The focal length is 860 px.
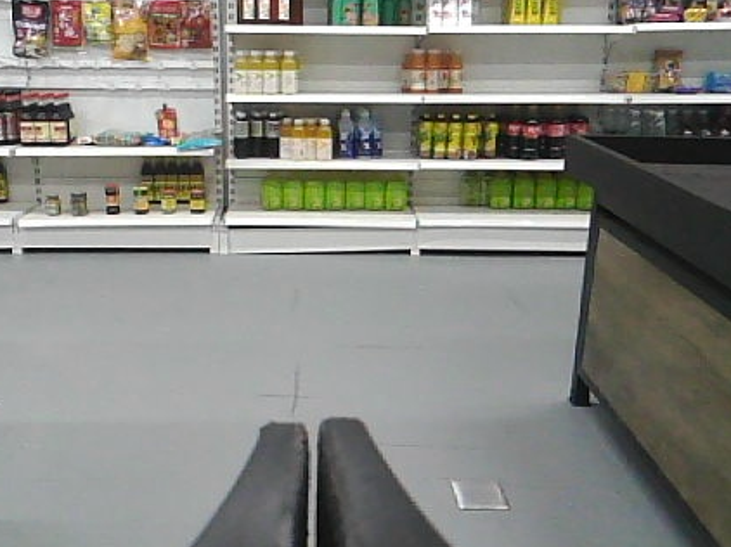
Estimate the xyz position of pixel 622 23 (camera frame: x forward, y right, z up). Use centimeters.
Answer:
(400.8, 115.7, 113.6)

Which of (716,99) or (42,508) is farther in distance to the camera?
(716,99)

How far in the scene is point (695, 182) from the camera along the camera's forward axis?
1.760m

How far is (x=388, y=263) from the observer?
12.524ft

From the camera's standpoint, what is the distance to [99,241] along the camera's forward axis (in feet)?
12.659

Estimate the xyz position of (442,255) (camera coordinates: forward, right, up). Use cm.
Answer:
(395.7, 34.7, 8.3)

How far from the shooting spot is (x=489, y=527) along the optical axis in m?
1.865

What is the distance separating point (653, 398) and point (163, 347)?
5.065ft

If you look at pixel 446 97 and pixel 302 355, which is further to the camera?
pixel 446 97

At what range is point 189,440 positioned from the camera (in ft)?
7.132

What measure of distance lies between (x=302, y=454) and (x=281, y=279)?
11.370 feet

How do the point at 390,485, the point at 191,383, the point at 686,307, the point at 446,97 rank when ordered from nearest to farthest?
the point at 390,485 < the point at 686,307 < the point at 191,383 < the point at 446,97

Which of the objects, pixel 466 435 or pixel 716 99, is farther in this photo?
pixel 716 99

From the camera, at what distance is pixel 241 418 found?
2.304 meters

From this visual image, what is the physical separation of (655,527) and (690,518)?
0.541ft

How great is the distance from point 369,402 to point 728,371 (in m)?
1.074

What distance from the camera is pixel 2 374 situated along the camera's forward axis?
2.539 meters

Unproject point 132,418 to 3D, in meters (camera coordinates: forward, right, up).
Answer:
(2.278, -0.627, -0.390)

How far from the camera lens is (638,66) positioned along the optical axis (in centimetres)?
413.0

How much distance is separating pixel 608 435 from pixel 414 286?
1.327 m

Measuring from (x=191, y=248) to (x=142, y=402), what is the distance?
161.1 cm

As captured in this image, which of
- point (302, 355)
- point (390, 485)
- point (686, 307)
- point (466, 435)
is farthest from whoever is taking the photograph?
point (302, 355)

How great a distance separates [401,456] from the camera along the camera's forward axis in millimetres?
2147
